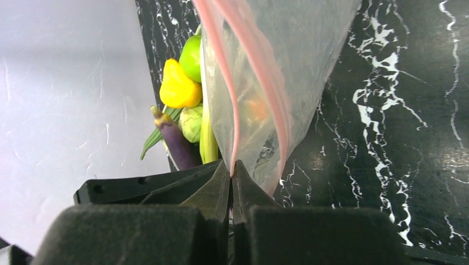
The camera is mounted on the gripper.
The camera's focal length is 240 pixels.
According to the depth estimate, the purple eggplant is 46.0 cm from the camera.
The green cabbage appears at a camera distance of 44.7 cm.
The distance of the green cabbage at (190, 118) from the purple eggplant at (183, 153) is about 6.9 cm.
